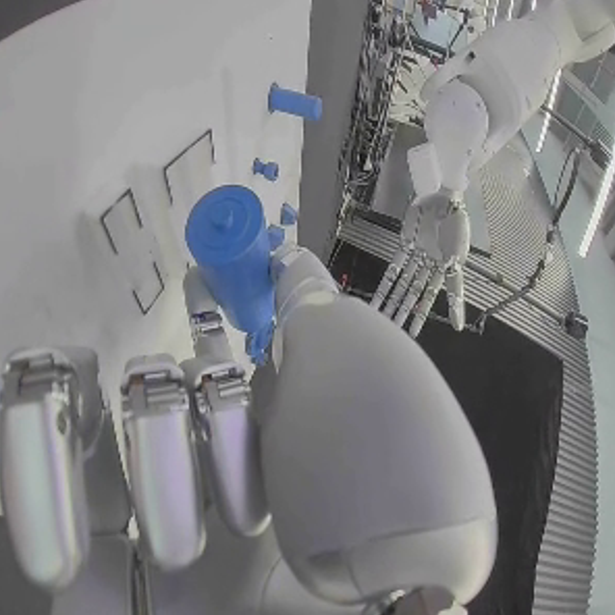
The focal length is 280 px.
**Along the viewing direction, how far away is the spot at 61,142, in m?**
0.072 m from the camera.

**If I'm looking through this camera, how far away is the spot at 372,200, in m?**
Around 0.889 m.

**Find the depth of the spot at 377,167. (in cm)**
Estimated at 90.8 cm.

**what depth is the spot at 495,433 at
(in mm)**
About 1035 mm.

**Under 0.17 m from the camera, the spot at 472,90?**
no

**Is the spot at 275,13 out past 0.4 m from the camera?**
no

